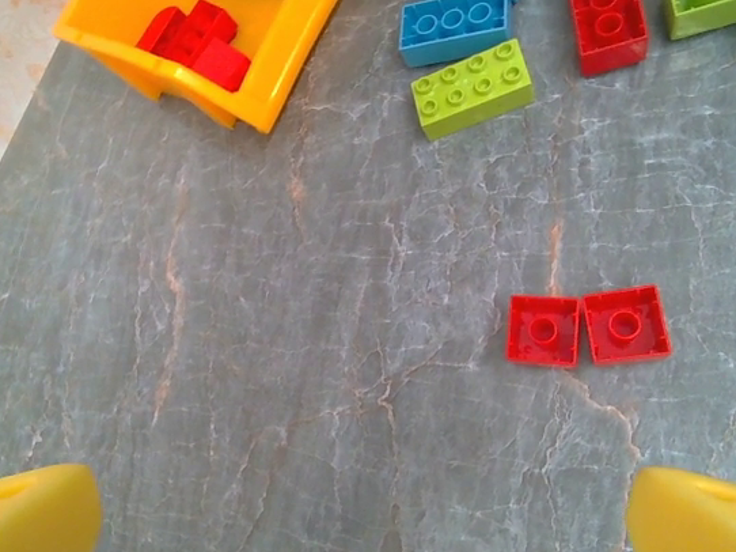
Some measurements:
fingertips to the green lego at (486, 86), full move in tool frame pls 69 mm right / 46 mm up / 251 mm forward
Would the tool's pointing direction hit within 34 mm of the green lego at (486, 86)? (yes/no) no
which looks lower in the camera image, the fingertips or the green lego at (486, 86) the fingertips
